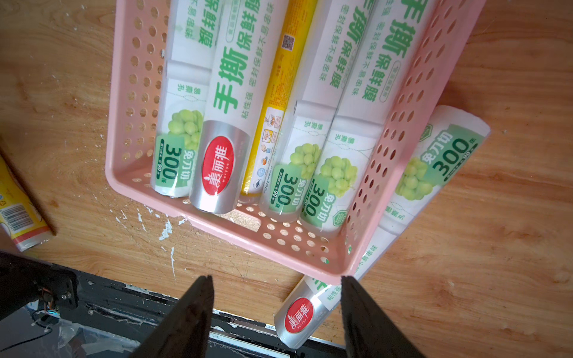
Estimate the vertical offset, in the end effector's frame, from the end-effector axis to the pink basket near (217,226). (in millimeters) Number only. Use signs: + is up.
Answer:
-38
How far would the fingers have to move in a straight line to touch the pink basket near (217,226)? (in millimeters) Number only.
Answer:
114
